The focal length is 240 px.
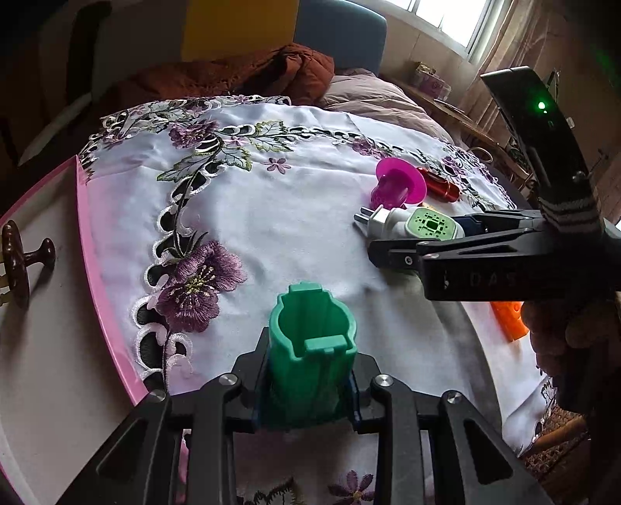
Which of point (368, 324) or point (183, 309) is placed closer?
point (183, 309)

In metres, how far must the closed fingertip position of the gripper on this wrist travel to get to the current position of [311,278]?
0.04

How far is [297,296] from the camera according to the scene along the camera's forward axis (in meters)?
0.09

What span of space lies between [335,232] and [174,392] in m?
0.15

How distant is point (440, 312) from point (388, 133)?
0.33 meters

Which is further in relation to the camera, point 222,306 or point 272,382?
point 222,306

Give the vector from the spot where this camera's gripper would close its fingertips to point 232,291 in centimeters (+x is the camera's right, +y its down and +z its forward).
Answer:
(-4.1, -2.3, 0.1)

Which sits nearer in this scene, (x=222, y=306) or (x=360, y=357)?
(x=360, y=357)

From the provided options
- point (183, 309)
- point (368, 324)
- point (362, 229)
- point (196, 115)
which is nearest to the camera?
point (183, 309)

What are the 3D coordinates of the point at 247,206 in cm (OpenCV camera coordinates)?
(-4.4, -4.8, 17.1)

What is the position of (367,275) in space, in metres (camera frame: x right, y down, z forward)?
(0.044, 0.003, 0.165)

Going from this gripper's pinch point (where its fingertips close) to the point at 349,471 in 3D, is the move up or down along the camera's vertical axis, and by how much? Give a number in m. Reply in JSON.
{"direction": "down", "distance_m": 0.068}

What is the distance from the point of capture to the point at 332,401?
8.4 centimetres

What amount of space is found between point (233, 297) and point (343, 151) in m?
0.22

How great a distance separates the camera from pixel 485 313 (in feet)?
0.57

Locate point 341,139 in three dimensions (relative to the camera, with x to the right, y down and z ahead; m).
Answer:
(0.048, -0.173, 0.277)

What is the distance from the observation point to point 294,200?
0.619ft

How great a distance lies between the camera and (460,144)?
0.83 m

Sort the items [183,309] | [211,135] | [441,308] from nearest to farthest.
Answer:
[183,309] → [441,308] → [211,135]

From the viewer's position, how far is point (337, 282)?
154 millimetres

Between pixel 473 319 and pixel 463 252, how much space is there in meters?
0.12

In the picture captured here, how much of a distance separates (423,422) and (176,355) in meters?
0.12

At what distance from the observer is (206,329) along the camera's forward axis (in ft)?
0.38

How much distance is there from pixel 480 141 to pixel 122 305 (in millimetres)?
1429

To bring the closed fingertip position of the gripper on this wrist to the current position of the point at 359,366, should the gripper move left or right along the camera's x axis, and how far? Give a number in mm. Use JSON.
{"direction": "right", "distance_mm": 22}

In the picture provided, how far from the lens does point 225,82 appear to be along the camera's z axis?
408 millimetres

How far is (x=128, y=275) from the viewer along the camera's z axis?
0.13 m
